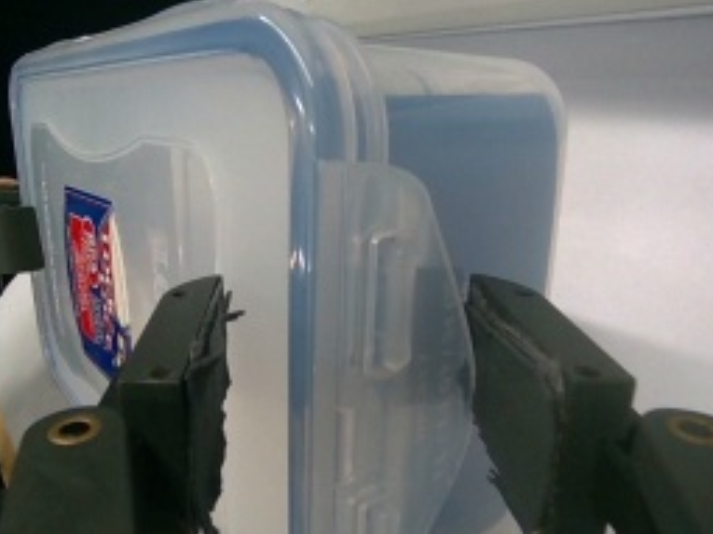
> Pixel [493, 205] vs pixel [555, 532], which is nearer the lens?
Pixel [555, 532].
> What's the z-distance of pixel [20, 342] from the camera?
16.1 in.
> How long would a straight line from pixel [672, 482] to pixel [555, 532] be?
0.8 in.
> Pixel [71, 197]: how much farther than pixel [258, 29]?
4.8 in.
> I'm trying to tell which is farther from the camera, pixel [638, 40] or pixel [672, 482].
Pixel [638, 40].
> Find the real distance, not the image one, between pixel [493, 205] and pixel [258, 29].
1.9 in.
